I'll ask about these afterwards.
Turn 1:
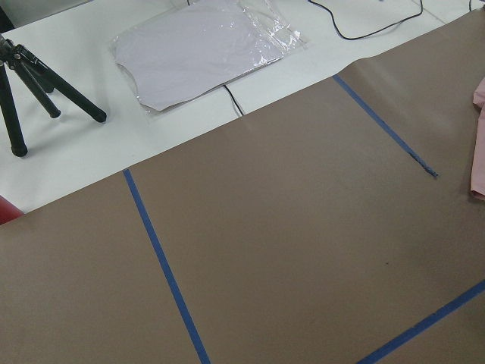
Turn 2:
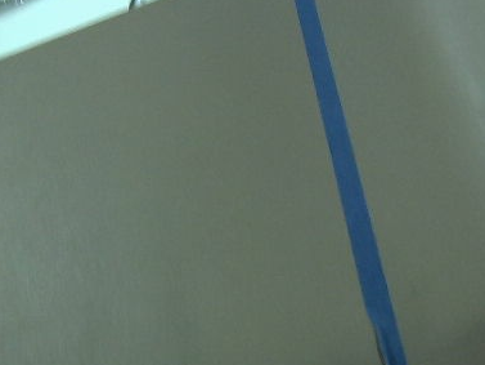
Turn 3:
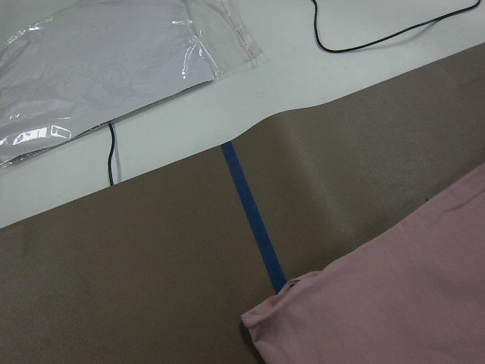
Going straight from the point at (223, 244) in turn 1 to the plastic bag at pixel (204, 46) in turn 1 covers 553 millimetres.
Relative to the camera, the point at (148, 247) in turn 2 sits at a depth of 273 millimetres.
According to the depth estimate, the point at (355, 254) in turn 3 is 241 millimetres from the camera.
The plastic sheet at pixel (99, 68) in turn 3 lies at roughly 553 millimetres from the camera.
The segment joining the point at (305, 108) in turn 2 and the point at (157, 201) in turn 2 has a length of 81 millimetres.
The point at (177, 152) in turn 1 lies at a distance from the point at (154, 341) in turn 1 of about 284 millimetres.
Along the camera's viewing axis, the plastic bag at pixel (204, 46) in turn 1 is 848 millimetres out.
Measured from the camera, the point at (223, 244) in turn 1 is 488 millimetres away.
